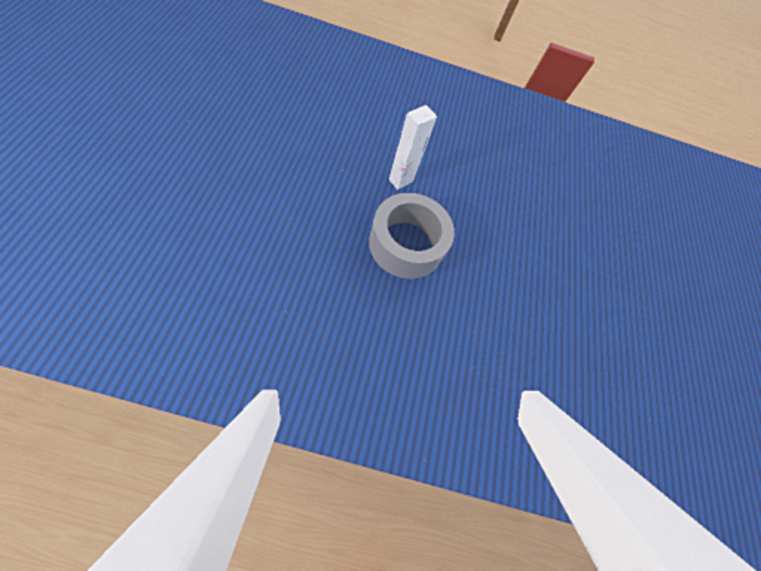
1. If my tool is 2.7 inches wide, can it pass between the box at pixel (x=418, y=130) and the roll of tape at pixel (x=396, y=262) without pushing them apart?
No.
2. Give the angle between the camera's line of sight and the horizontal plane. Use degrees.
64°.
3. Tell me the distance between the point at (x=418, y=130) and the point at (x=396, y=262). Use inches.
6.7 inches.
